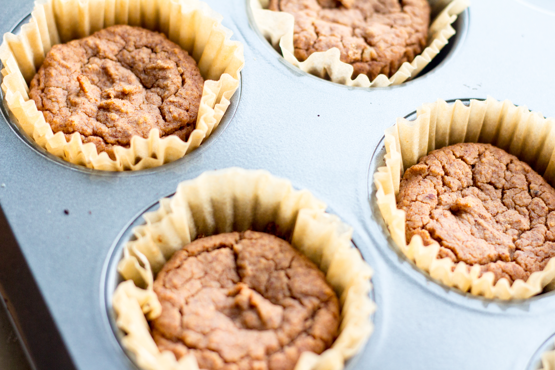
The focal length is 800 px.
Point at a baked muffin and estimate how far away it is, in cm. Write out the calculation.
Position in the image: (119, 88)
Edge pixels: (31, 88), (202, 86)
Size in pixels = √((202 - 31)² + (88 - 86)²) = 171 px
True size ≈ 5.6 cm
Distance from the camera = focal length · true size / size in pixels = 800 · 5.6 / 171 = 26.2 cm
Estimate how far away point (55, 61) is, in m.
0.261
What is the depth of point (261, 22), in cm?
28.2
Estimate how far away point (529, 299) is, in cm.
23.5
